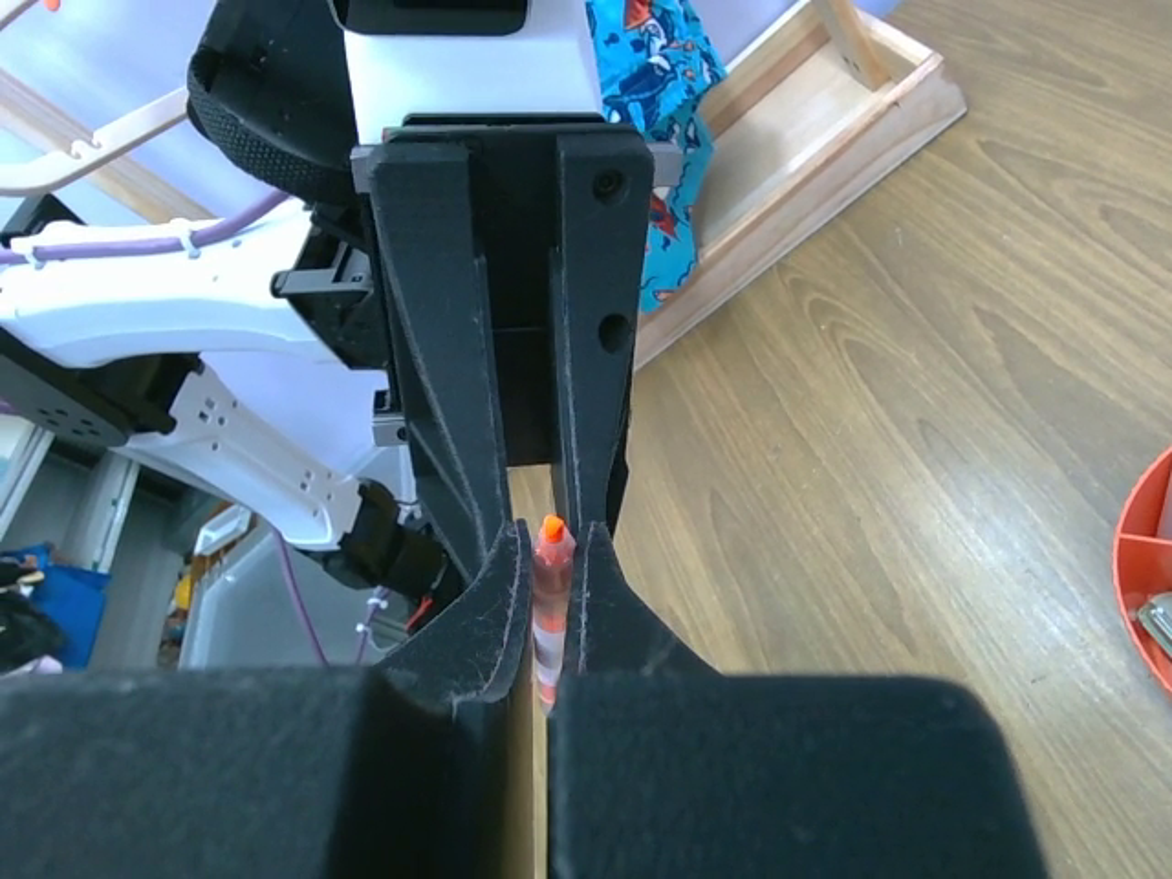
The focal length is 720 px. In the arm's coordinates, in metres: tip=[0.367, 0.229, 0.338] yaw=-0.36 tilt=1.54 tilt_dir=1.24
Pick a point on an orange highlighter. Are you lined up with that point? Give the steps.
Orange highlighter: pixel (555, 541)
Spot straight below the gripper: (976, 797)
Gap right in the picture ≈ 0.009 m, after correcting for the viewing angle (in raw pixels, the point is left of the landing spot)
Gap up in the picture ≈ -0.010 m, after correcting for the viewing angle (in raw pixels, the point is above the landing spot)
Picture right, in the arm's axes = (cos(yaw), sin(yaw)) = (cos(-0.36), sin(-0.36)) = (0.936, -0.352)
Picture up, in the arm's axes = (-sin(yaw), cos(yaw)) = (0.352, 0.936)
Move = gap right * picture right + gap up * picture up = 0.009 * (0.936, -0.352) + (-0.010) * (0.352, 0.936) = (0.005, -0.013) m
Goal = tip + move = (0.367, 0.229) + (0.005, -0.013) = (0.372, 0.216) m
Distance to move = sqrt(0.005^2 + (-0.013)^2) = 0.014 m
Lined up (within 0.02 m)? 0.014 < 0.02, so yes
